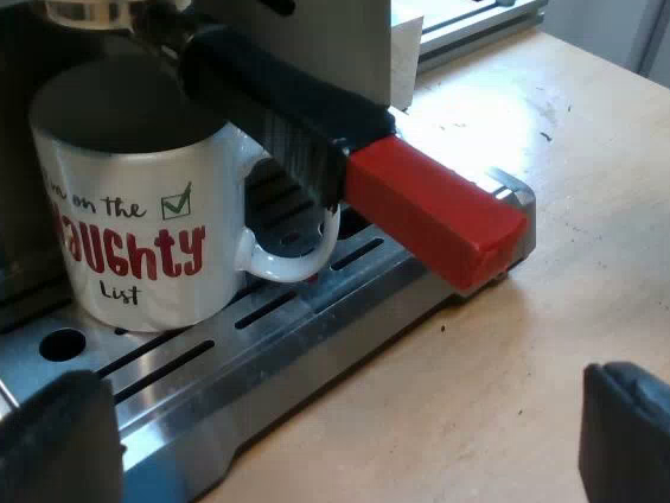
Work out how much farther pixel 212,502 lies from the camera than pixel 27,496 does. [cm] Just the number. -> 23.1
